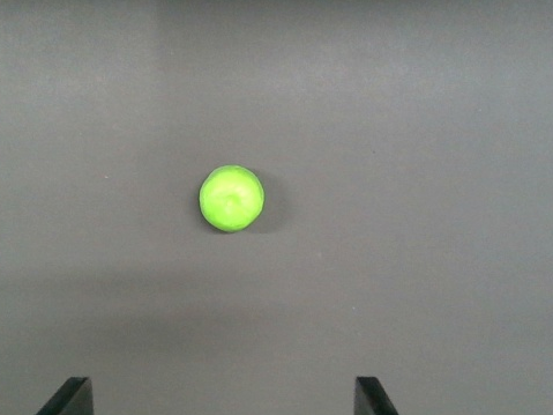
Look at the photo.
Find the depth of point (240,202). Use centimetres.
51.1 cm.

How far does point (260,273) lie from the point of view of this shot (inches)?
23.3 in.

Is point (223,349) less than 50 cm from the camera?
No.

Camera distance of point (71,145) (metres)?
0.560 m.

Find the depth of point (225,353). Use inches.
23.8 in.

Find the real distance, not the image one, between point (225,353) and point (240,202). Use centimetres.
22.8 cm.

